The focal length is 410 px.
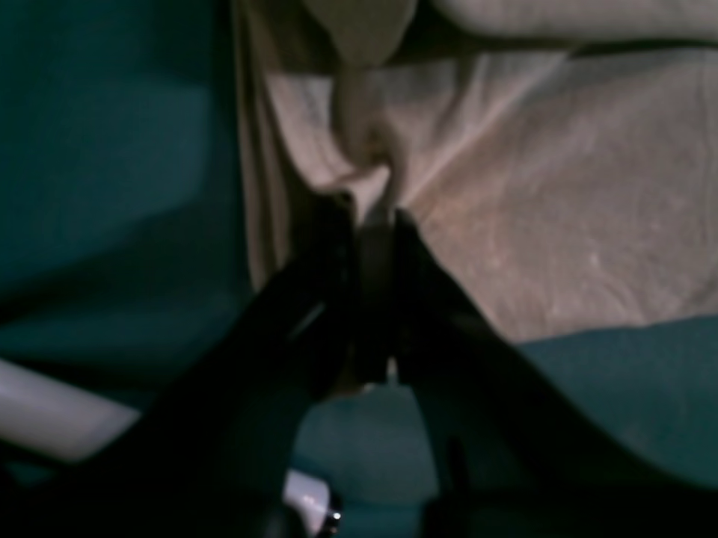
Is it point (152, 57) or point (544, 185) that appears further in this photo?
point (544, 185)

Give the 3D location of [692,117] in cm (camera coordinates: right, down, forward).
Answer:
(11.1, -5.0, 13.0)

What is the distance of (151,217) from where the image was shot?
4.37 inches

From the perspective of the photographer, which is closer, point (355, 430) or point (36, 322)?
point (36, 322)

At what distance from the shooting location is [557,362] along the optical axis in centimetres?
13.9

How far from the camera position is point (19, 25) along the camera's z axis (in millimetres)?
98

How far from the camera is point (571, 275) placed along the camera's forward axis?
0.132 m

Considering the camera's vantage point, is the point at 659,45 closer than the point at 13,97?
No

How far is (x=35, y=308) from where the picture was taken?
0.362 ft

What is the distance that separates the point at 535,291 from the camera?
0.130m

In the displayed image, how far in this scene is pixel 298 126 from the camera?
0.107 m

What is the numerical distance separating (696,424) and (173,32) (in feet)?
0.756

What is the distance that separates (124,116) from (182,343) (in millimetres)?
62

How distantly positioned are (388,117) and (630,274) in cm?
9.9

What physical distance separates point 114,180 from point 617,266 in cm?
15.5

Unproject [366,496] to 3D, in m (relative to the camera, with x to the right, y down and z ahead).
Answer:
(0.003, 0.080, 0.141)

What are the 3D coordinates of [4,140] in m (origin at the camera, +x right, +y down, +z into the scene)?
(-0.087, -0.032, 0.102)

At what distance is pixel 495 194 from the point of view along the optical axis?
123 mm

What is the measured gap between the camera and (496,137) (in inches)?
4.71

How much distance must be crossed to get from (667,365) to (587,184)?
0.269ft
